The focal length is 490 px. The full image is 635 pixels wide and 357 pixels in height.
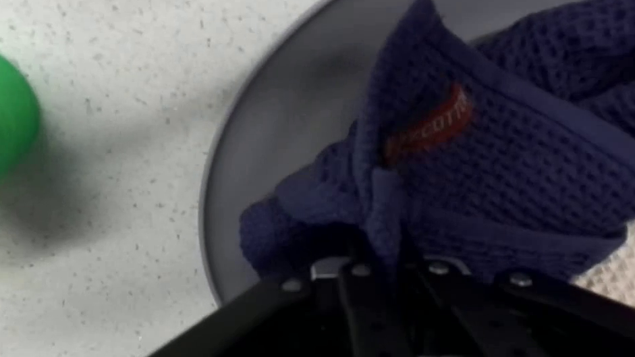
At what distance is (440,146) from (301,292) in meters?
0.070

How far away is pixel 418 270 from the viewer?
0.416ft

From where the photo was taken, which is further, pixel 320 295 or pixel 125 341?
pixel 125 341

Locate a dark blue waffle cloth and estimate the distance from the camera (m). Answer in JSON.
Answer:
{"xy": [507, 155], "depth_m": 0.154}

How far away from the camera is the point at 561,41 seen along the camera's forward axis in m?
0.151

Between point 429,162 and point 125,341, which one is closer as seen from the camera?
point 429,162

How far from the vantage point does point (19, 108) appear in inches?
8.07

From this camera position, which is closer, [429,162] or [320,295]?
[320,295]

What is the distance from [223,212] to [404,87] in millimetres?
111

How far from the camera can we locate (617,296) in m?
0.195

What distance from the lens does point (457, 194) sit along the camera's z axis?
0.158 metres

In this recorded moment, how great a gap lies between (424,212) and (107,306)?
0.201 m

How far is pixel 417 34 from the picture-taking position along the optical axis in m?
0.148

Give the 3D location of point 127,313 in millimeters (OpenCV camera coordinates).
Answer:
(-109, 77, 273)

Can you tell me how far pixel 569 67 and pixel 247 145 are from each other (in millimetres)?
121

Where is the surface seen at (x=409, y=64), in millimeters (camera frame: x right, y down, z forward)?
(27, -34, 150)

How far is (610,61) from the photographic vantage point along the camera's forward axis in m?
0.151

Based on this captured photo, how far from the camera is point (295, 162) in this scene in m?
0.220
